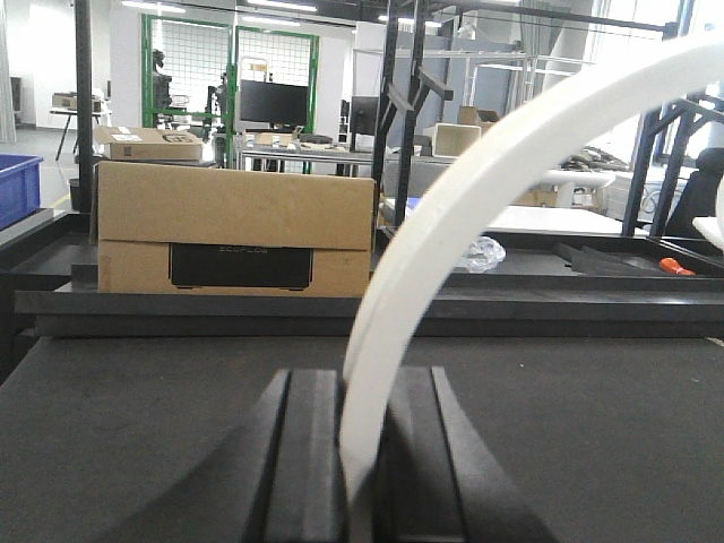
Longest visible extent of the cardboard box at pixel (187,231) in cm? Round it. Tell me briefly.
Roughly 44 cm at its longest.
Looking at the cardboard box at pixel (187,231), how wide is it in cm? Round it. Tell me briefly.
I'd estimate 21 cm.
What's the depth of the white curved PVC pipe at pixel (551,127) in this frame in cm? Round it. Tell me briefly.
8 cm.
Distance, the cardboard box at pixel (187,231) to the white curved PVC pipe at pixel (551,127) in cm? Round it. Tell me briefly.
Best guess: 89 cm.
